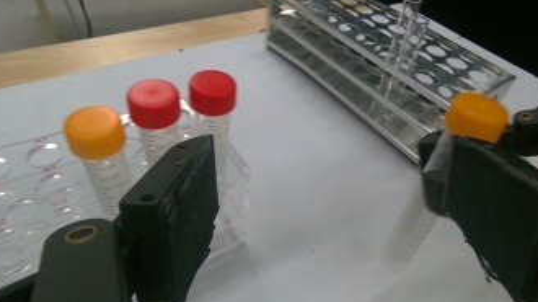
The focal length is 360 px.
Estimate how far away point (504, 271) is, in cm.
7.6
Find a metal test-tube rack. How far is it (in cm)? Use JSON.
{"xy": [331, 26], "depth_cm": 33.7}
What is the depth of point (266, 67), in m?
0.404
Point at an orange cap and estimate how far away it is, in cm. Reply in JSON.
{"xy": [95, 131], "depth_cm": 13.2}
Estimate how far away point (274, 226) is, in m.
0.256
